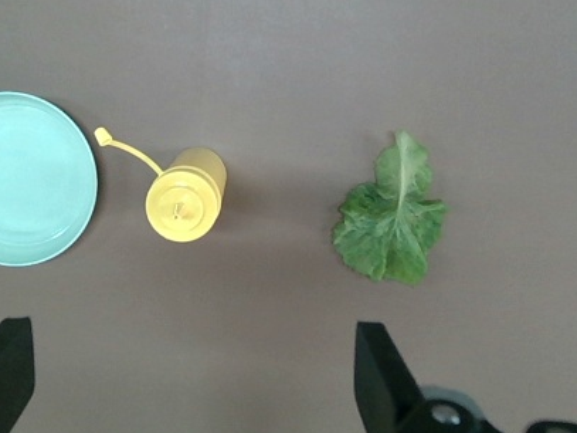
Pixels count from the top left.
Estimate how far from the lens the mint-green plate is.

63.2 cm

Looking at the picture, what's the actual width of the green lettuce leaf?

10.8 cm

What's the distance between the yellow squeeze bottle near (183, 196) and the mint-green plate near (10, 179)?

28.1 cm

